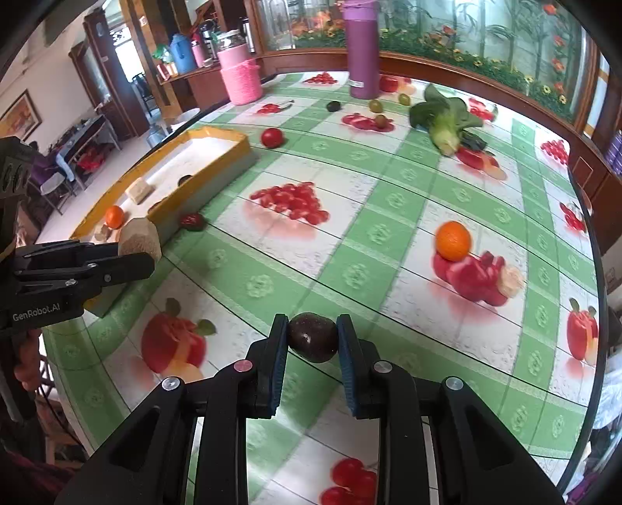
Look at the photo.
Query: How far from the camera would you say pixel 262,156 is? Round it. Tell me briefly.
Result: Approximately 30 cm.
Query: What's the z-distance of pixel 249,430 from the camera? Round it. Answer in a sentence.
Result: The depth is 14 cm.
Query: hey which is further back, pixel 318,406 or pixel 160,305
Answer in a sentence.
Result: Pixel 160,305 is the more distant one.
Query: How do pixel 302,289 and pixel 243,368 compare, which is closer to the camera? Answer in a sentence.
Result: Pixel 243,368 is the nearer one.
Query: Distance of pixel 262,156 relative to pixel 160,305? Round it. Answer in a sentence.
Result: I'd say 23 cm.
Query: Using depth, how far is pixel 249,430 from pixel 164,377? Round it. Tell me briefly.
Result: approx 9 cm
